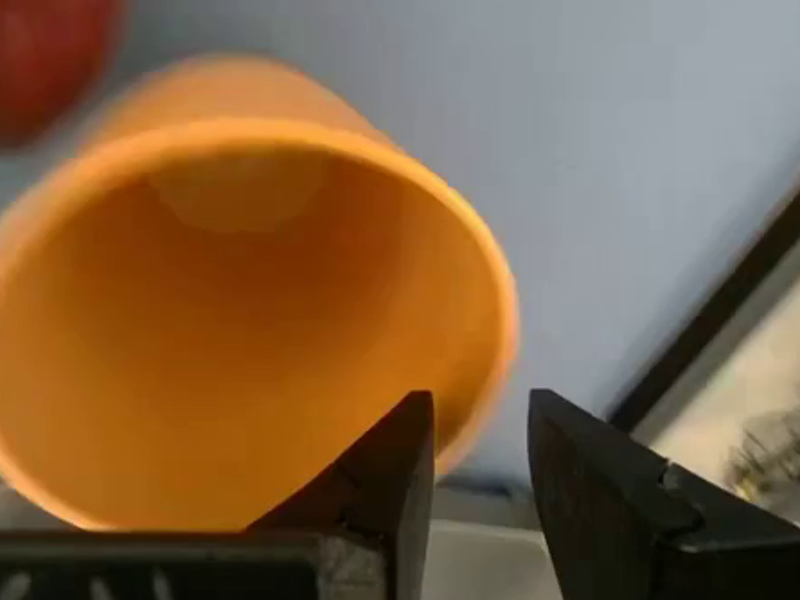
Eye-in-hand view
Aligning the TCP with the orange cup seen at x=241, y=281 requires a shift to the left.
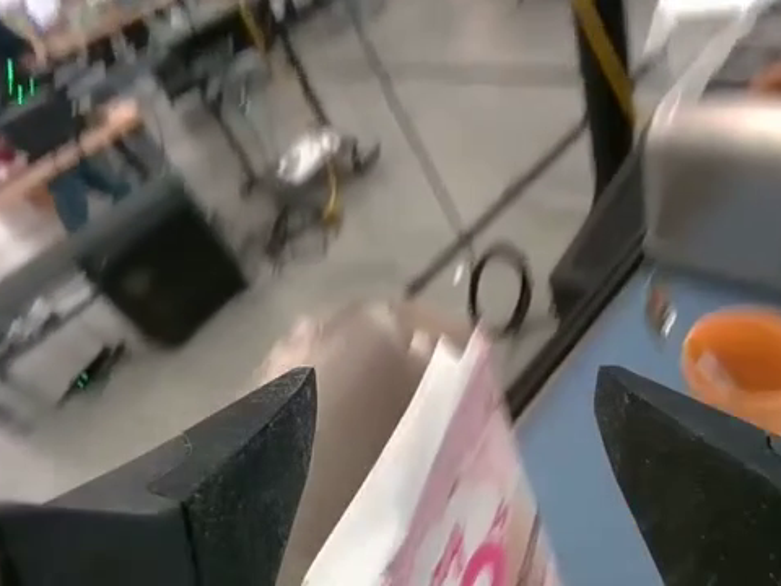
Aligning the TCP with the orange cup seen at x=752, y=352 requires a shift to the right.
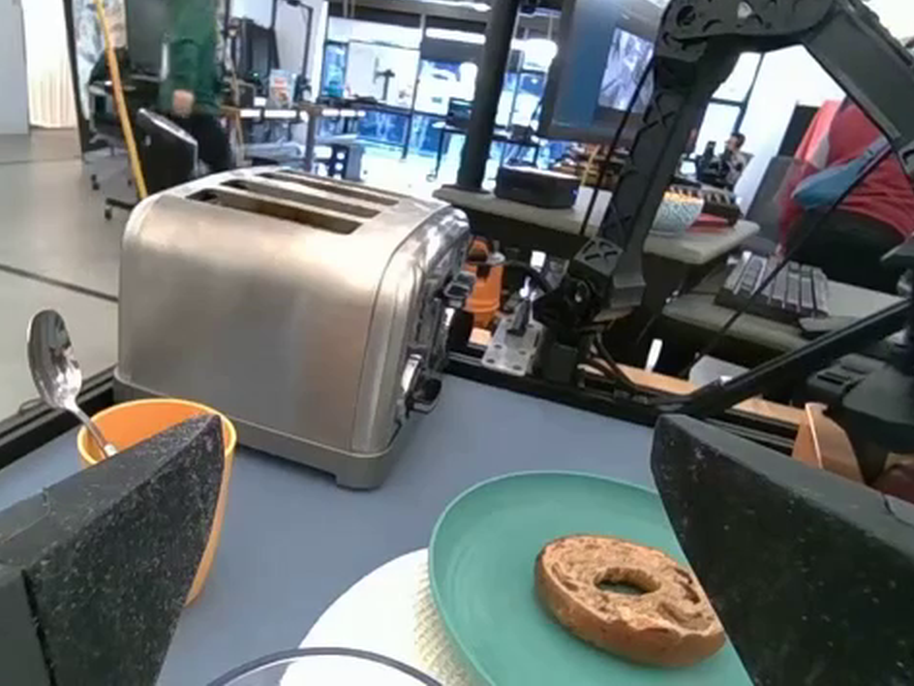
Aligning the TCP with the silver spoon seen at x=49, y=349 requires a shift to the left.
